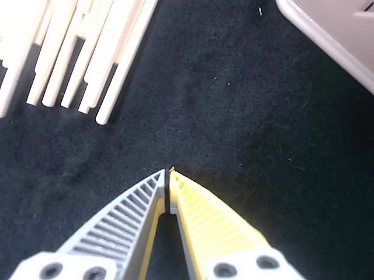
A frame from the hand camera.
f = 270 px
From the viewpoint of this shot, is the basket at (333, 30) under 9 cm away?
nope

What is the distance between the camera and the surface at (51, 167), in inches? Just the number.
6.5

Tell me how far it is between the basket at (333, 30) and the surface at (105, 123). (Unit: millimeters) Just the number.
137

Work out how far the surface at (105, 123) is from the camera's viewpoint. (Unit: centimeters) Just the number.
16.1

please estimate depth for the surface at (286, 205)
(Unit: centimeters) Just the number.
14.2

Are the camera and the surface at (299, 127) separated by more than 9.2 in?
nope

